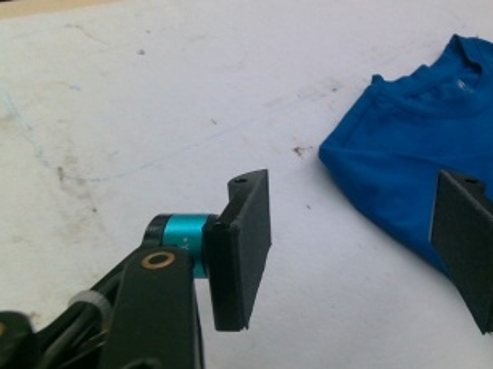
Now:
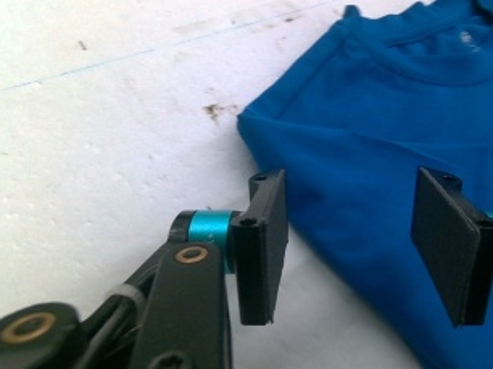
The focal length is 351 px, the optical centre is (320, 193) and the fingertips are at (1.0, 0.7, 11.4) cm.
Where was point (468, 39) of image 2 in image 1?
[462, 85]
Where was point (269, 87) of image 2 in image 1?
[332, 132]
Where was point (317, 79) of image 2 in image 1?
[361, 124]
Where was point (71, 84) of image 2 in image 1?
[213, 145]
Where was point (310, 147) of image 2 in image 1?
[365, 164]
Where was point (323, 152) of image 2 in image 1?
[374, 167]
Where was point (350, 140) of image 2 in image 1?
[392, 157]
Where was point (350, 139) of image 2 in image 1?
[391, 157]
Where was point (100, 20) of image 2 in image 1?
[220, 105]
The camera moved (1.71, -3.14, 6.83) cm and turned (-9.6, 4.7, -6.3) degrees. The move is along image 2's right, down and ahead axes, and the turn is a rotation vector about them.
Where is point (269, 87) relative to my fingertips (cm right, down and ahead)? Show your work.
In image 1: (332, 132)
Lens distortion: small
Corrected for the turn = (332, 132) rotated by (9.6, -4.7, 6.3) degrees = (313, 69)
Disparity in x = 313 - 269 = 44 px
Pixels from centre = 313 - 320 = -7 px
Depth = (focal length * move right - pixels from centre * move ahead) / disparity = (351 * 1.71 - (-7) * 6.83) / 44 = (600.21 - (-47.81)) / 44 = 648.02 / 44 = 14.7 cm
Right of the camera = (x - centre x) * depth / focal length = (269 - 320) * 14.7 / 351 = -2.1 cm
Down from the camera = (y - centre y) * depth / focal length = (87 - 193) * 14.7 / 351 = -4.4 cm
Offset = (right, down, depth) - fingertips = (-2.1, -4.4, 14.7) - (1.0, 0.7, 11.4) = (-3.1, -5.1, 3.3) cm
Would the fingertips close on that exact spot? no
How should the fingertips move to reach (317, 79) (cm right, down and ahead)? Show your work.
In image 1: (361, 124)
Lens distortion: small
Corrected for the turn = (361, 124) rotated by (9.6, -4.7, 6.3) degrees = (344, 65)
Disparity in x = 344 - 317 = 27 px
Pixels from centre = 344 - 320 = 24 px
Depth = (focal length * move right - pixels from centre * move ahead) / disparity = (351 * 1.71 - 24 * 6.83) / 27 = (600.21 - 163.92) / 27 = 436.29 / 27 = 16.2 cm
Right of the camera = (x - centre x) * depth / focal length = (317 - 320) * 16.2 / 351 = -0.1 cm
Down from the camera = (y - centre y) * depth / focal length = (79 - 193) * 16.2 / 351 = -5.3 cm
Offset = (right, down, depth) - fingertips = (-0.1, -5.3, 16.2) - (1.0, 0.7, 11.4) = (-1.1, -6.0, 4.8) cm
Would the fingertips close on that exact spot? no
